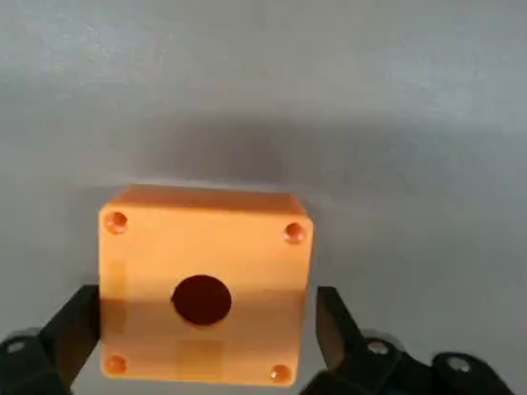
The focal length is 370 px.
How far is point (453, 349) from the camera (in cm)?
18.2
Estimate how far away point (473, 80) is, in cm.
15.6
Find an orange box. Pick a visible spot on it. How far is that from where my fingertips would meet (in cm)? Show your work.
Where the fingertips would meet: pixel (211, 292), depth ~ 15.6 cm
Orange box: pixel (202, 339), depth ~ 13.9 cm
Ahead = object depth - fingertip depth = 13.9 - 15.6 = -1.7 cm
Right of the fingertips ~ -0.3 cm
Down from the fingertips ~ 1.3 cm
Total distance = sqrt(ahead**2 + right**2 + down**2) = sqrt((-1.7)**2 + (-0.3)**2 + 1.3**2) = 2.2 cm
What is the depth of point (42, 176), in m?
0.158
